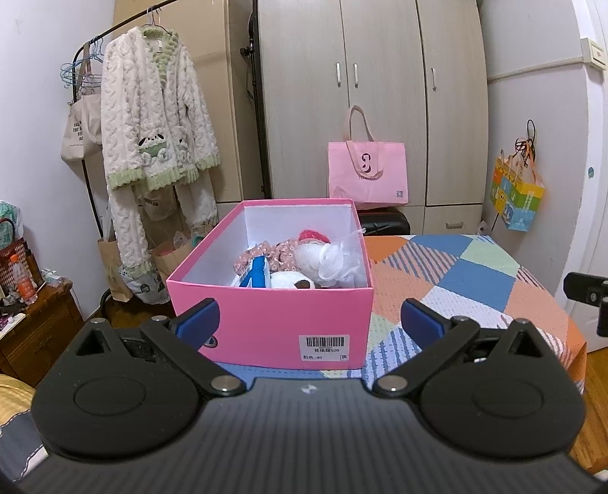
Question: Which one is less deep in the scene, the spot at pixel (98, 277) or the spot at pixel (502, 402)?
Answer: the spot at pixel (502, 402)

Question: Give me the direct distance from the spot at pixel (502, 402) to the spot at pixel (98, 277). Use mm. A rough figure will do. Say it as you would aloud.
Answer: one thousand six hundred eighty-six millimetres

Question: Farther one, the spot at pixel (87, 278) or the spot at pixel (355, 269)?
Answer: the spot at pixel (87, 278)

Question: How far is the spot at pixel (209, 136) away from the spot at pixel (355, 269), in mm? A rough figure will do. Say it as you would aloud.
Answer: one thousand nineteen millimetres

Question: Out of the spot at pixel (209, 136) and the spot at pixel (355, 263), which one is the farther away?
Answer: the spot at pixel (209, 136)

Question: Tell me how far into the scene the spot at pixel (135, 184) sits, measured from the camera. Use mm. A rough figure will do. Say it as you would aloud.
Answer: eight hundred forty-seven millimetres

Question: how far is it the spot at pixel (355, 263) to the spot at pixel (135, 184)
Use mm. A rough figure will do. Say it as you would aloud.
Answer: eight hundred fifty-seven millimetres

